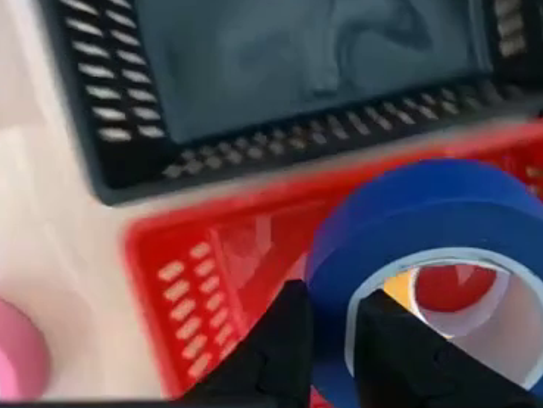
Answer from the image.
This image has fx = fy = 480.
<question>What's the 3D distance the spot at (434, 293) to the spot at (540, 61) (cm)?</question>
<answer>Roughly 9cm.</answer>
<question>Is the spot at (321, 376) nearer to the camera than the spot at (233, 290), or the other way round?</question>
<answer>The spot at (321, 376).</answer>
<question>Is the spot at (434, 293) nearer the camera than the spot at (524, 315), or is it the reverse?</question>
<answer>The spot at (524, 315).</answer>
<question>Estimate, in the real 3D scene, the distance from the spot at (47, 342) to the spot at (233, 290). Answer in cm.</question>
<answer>Roughly 9cm.</answer>
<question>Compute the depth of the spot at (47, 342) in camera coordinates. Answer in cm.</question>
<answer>Roughly 21cm.</answer>
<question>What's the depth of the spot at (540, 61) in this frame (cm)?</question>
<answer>Roughly 16cm.</answer>
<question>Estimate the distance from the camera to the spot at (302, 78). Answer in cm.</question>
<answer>Roughly 19cm.</answer>
